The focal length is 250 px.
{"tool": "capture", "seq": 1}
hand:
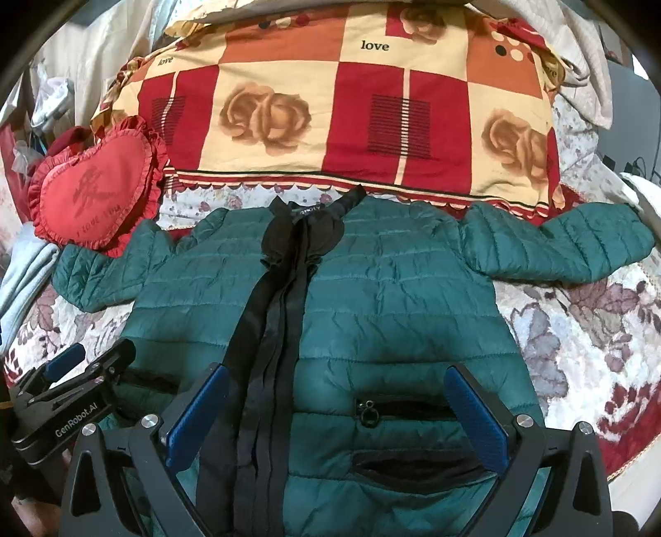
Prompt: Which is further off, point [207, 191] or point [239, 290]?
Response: point [207, 191]

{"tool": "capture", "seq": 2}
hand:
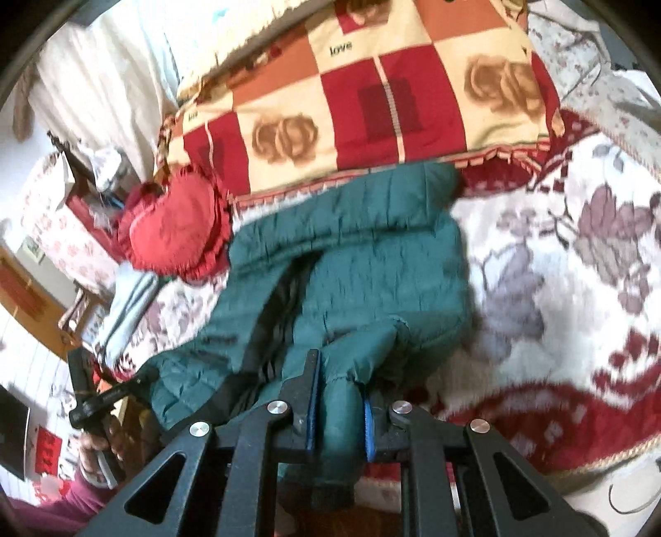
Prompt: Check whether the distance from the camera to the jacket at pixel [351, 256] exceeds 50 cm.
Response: no

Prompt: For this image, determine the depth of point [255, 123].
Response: roughly 54.4 cm

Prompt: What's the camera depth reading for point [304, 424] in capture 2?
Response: roughly 6.9 cm

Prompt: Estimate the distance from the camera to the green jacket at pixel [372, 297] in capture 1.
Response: roughly 24.0 cm

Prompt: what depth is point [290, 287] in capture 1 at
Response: roughly 25.7 cm

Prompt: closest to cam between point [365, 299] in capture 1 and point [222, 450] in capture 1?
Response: point [222, 450] in capture 1

